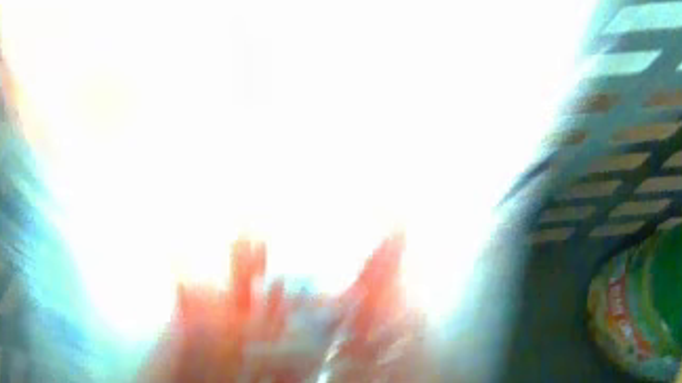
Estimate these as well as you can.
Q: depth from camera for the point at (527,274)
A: 0.349m
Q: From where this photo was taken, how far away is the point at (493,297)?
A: 0.345m
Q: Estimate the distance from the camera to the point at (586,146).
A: 0.254m
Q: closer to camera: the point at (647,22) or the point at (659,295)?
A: the point at (647,22)
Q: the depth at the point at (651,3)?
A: 0.184m
